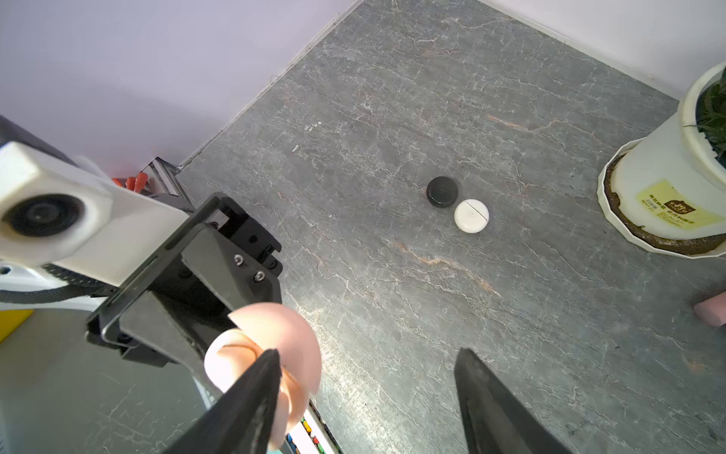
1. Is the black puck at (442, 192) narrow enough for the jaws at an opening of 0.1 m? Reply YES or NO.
YES.
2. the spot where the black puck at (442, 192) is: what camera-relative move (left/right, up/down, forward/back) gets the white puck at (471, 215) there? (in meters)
Left by 0.037 m, up by 0.035 m and forward by 0.022 m.
